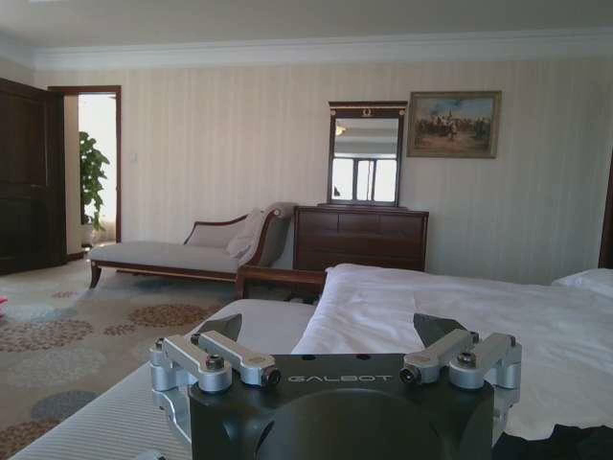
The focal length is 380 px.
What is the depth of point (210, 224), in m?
3.91
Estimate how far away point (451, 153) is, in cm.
349.4
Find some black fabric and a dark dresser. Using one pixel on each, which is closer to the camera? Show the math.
Black fabric: pixel (581, 443), depth ≈ 46.2 cm
Dark dresser: pixel (332, 234), depth ≈ 330.1 cm
Compare the depths: 46.2 < 330.1
Closer: black fabric
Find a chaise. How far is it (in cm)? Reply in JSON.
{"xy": [217, 243], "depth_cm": 384.9}
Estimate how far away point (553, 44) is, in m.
3.26
